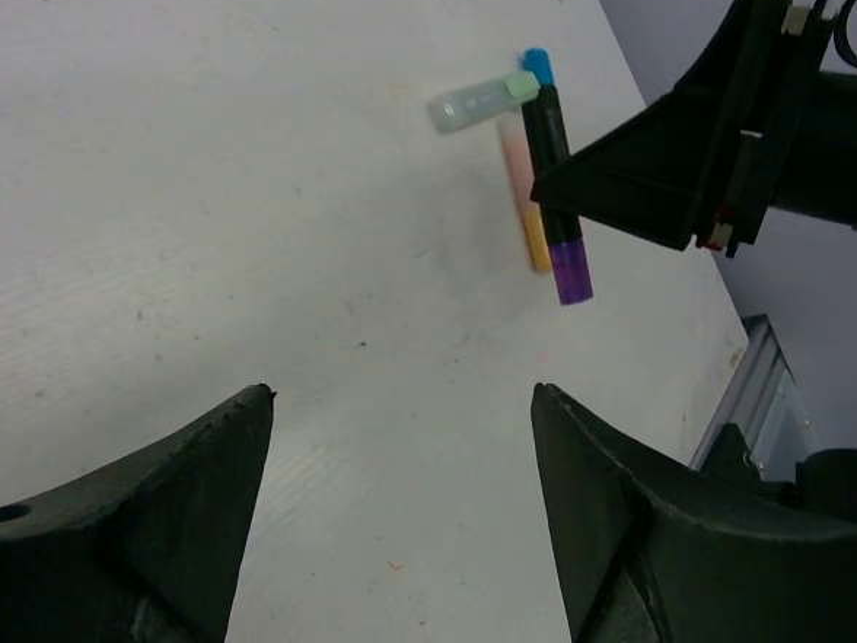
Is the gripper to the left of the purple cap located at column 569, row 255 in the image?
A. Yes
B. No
A
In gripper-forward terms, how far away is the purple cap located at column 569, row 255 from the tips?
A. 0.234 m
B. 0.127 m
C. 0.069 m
B
